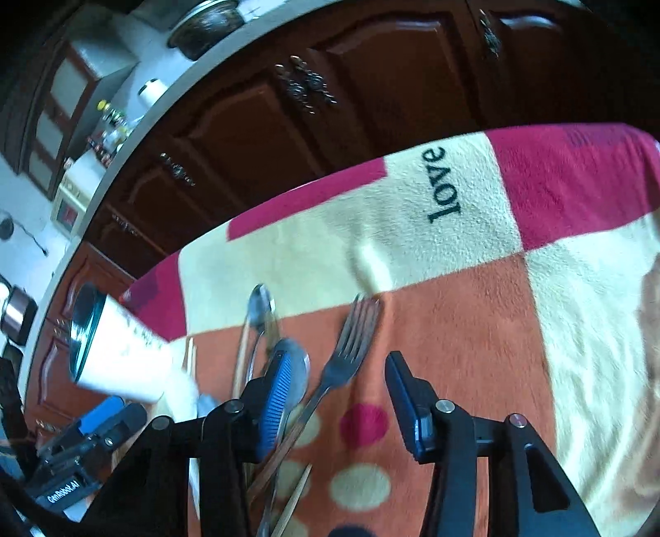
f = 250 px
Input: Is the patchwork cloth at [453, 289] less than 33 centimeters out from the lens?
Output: Yes
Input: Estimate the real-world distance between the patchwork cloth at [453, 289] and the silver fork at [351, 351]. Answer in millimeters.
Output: 81 millimeters
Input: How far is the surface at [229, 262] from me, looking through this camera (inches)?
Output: 9 inches
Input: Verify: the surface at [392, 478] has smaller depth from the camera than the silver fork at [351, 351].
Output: Yes
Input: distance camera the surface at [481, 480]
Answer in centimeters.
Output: 10 centimeters
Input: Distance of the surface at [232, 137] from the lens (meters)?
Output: 0.51 meters
